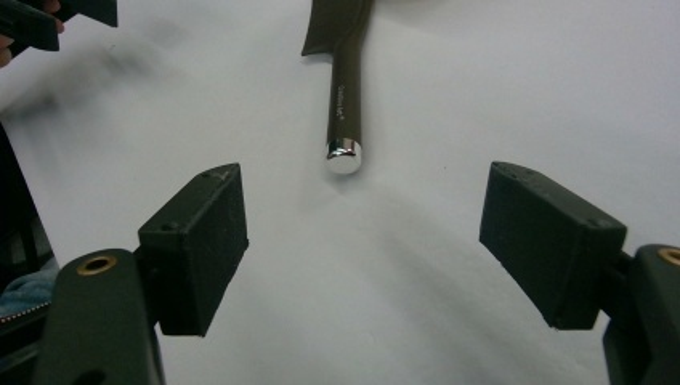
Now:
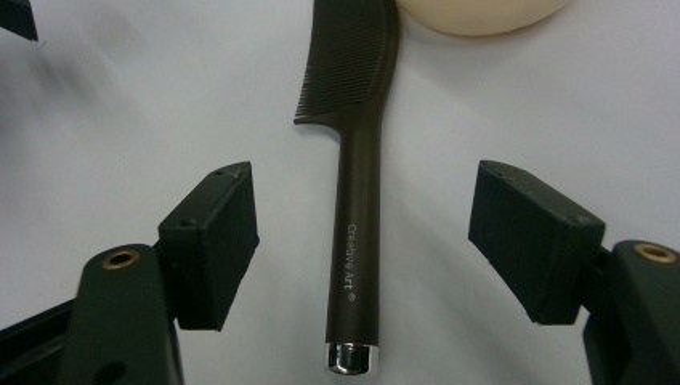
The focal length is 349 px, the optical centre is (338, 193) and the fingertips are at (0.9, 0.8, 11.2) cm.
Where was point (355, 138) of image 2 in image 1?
[342, 51]
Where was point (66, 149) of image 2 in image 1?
[132, 104]
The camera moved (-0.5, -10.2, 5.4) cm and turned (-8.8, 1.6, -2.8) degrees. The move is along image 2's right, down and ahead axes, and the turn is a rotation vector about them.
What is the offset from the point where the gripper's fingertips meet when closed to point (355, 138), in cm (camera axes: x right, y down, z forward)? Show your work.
In image 1: (342, 51)
Lens distortion: small
With the camera's turn undone = (342, 51) rotated by (8.8, -1.6, 2.8) degrees = (341, -16)
Disparity in y = -16 − 138 = -154 px
Pixels from centre = -16 − 193 = -209 px
Depth = (focal length × move down − pixels from centre × move ahead) ÷ disparity = (349 × (-10.2) − (-209) × 5.4) ÷ (-154) = (-3559.8 − (-1128.6)) ÷ (-154) = -2431.2 ÷ (-154) = 15.8 cm
Right of the camera = (x − centre x) × depth ÷ focal length = (355 − 338) × 15.8 ÷ 349 = 0.8 cm
Down from the camera = (y − centre y) × depth ÷ focal length = (138 − 193) × 15.8 ÷ 349 = -2.5 cm
Offset = (right, down, depth) − fingertips = (0.8, -2.5, 15.8) − (0.9, 0.8, 11.2) = (-0.1, -3.3, 4.6) cm
Between the fingers? no
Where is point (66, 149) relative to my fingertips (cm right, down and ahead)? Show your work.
In image 1: (132, 104)
Lens distortion: small
With the camera's turn undone = (132, 104) rotated by (8.8, -1.6, 2.8) degrees = (113, 31)
Disparity in y = 31 − 149 = -118 px
Pixels from centre = 31 − 193 = -162 px
Depth = (focal length × move down − pixels from centre × move ahead) ÷ disparity = (349 × (-10.2) − (-162) × 5.4) ÷ (-118) = (-3559.8 − (-874.8)) ÷ (-118) = -2685 ÷ (-118) = 22.8 cm
Right of the camera ≈ -18.0 cm
Down from the camera ≈ -2.9 cm
Offset = (right, down, depth) − fingertips = (-18.0, -2.9, 22.8) − (0.9, 0.8, 11.2) = (-18.9, -3.7, 11.6) cm
Between the fingers? no
